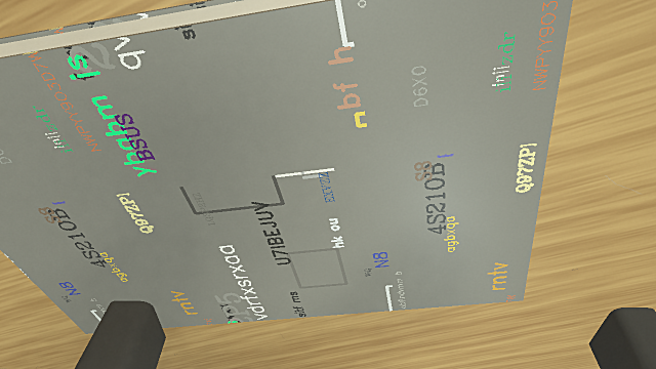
So how far away from us is the book at 280,156 in this picture?
[a] 8 cm
[b] 5 cm
[c] 15 cm
[d] 3 cm

[c]

Please identify which of the spot at 275,252 and the spot at 175,150 is nearest the camera.
[a] the spot at 175,150
[b] the spot at 275,252

[a]

9 cm: is the spot at 645,199 farther than that from the camera?
[a] Yes
[b] No

[a]

What is the depth value of the spot at 412,79?
[a] 9 cm
[b] 13 cm

[b]

What is the distance between the camera and the spot at 85,287?
[a] 21 cm
[b] 13 cm
[c] 5 cm
[d] 8 cm

[a]

closer one? the spot at 393,11 / the spot at 113,285
[a] the spot at 393,11
[b] the spot at 113,285

[a]

